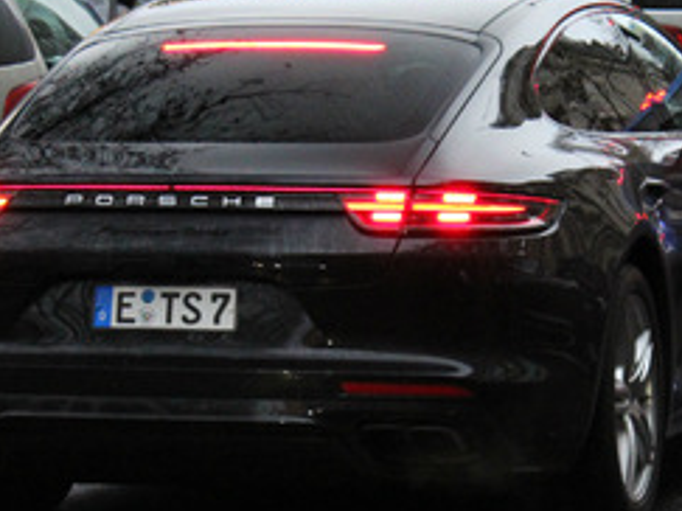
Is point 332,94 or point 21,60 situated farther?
point 21,60

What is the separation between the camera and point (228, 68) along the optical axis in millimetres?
7860

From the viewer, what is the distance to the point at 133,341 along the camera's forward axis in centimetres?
738

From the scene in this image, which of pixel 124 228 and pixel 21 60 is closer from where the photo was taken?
pixel 124 228

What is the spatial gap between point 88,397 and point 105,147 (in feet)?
2.03

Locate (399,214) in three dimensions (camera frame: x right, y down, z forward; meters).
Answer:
(0.14, -0.09, 7.28)

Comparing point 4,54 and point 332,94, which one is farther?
point 4,54

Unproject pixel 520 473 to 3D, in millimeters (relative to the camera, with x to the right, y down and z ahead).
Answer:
(421, 510, 7445)

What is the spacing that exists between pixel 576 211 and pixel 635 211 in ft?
1.35

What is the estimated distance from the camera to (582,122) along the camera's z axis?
26.7 feet

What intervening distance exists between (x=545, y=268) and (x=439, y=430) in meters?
0.46

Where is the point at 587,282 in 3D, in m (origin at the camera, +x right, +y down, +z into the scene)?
(0.59, 0.06, 7.54)

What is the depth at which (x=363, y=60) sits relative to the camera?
7.81m

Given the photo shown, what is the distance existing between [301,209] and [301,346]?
0.31 metres

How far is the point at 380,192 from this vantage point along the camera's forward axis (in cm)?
730

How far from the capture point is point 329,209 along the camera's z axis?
7285 mm

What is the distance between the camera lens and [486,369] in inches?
286

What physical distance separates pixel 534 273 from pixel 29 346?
3.92ft

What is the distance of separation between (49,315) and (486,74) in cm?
124

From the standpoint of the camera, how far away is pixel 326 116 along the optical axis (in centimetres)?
758

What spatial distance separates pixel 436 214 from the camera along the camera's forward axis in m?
7.30
